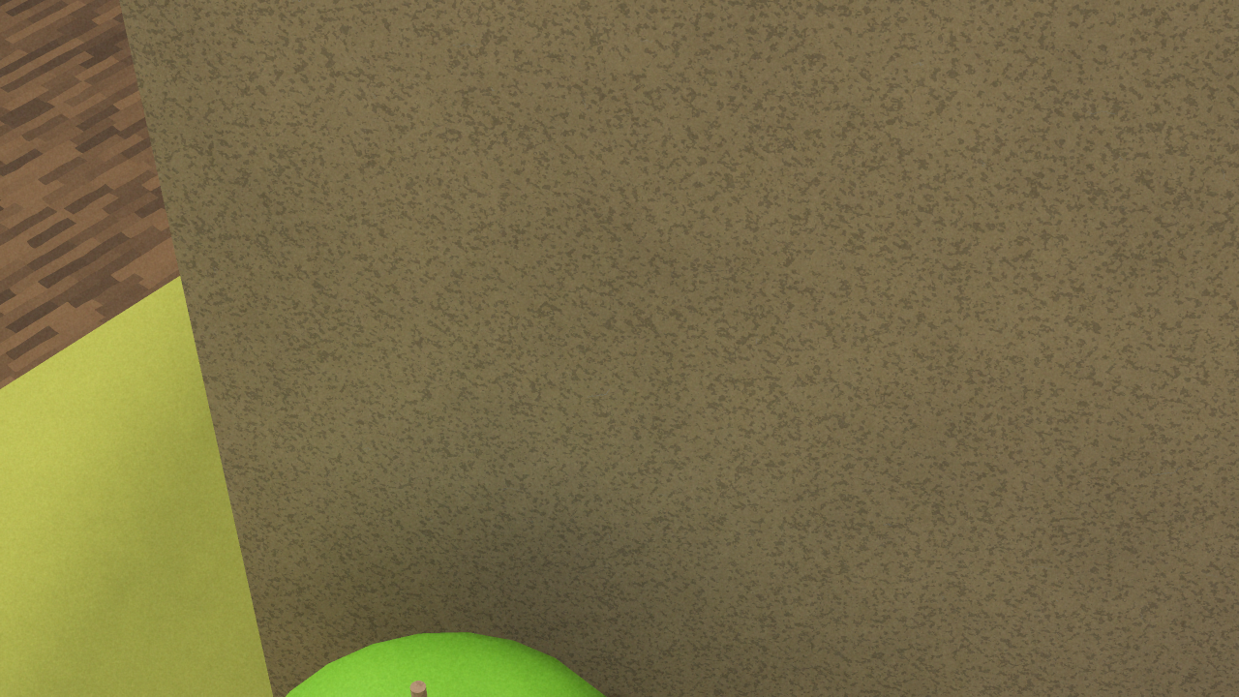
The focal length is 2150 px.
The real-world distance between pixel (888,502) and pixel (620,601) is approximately 6 centimetres.
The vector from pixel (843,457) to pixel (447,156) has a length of 8 centimetres.
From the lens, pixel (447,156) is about 33 centimetres away.
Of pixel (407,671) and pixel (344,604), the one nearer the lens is pixel (407,671).
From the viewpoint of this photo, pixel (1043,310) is 32 centimetres away.
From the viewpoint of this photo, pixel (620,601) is 39 centimetres away.
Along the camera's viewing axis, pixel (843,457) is 35 centimetres out.
